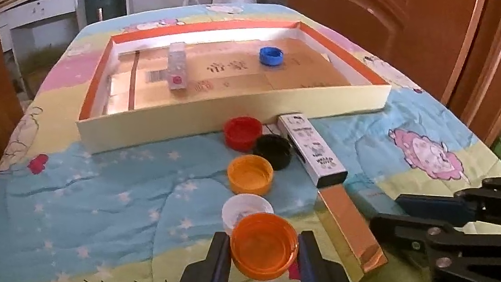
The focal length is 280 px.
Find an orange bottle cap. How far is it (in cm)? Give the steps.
Location: (263, 242)
Endpoints: (263, 212), (263, 279)
Apparent span = 279 − 212 = 67 px
Actual span ≈ 3.0 cm
Depth = focal length × actual span ÷ apparent span = 280 × 3.0 ÷ 67 = 12.5 cm
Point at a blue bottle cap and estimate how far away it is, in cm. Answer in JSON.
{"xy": [271, 55], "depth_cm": 33.0}
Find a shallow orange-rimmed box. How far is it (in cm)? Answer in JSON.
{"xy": [194, 110], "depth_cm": 20.6}
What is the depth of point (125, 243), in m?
0.14
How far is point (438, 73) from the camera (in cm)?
54.9
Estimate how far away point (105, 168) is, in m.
0.18
